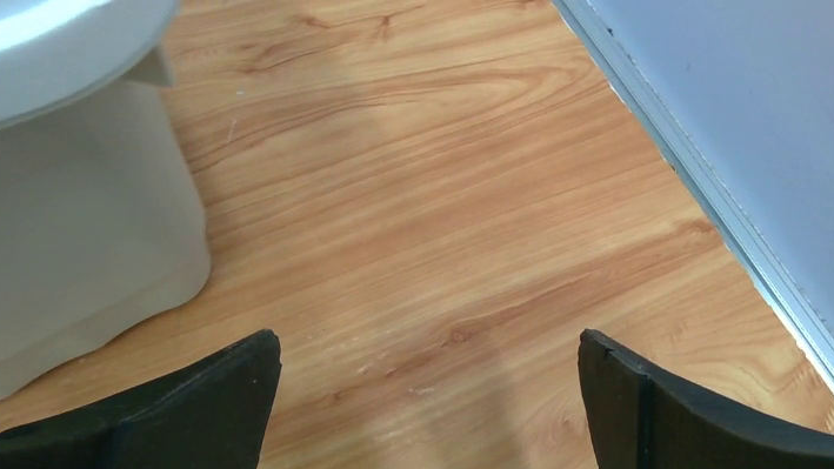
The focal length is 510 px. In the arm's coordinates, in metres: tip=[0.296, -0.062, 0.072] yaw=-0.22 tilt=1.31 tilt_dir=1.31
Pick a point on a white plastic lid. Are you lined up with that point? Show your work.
White plastic lid: pixel (42, 49)
Spot straight below the gripper: (411, 389)
Error right in the picture ~ -0.062 m
Error up in the picture ~ 0.010 m
Picture right, in the arm's axes = (cos(yaw), sin(yaw)) = (cos(-0.22), sin(-0.22)) = (0.976, -0.218)
Picture up, in the arm's axes = (-sin(yaw), cos(yaw)) = (0.218, 0.976)
Move = error right * picture right + error up * picture up = -0.062 * (0.976, -0.218) + 0.010 * (0.218, 0.976) = (-0.058, 0.023) m
Goal = tip + move = (0.296, -0.062) + (-0.058, 0.023) = (0.238, -0.039) m
Length of the move = sqrt((-0.058)**2 + 0.023**2) = 0.062 m
Lined up (within 0.02 m)? 0.062 >= 0.02, so no
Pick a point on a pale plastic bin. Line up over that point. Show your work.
Pale plastic bin: pixel (80, 240)
Spot straight below the gripper: (411, 389)
Error right in the picture ~ -0.092 m
Error up in the picture ~ 0.016 m
Picture right, in the arm's axes = (cos(yaw), sin(yaw)) = (cos(-0.22), sin(-0.22)) = (0.976, -0.218)
Picture up, in the arm's axes = (-sin(yaw), cos(yaw)) = (0.218, 0.976)
Move = error right * picture right + error up * picture up = -0.092 * (0.976, -0.218) + 0.016 * (0.218, 0.976) = (-0.086, 0.036) m
Goal = tip + move = (0.296, -0.062) + (-0.086, 0.036) = (0.210, -0.026) m
Length of the move = sqrt((-0.086)**2 + 0.036**2) = 0.093 m
Already lined up (within 0.02 m)? 0.093 >= 0.02, so no
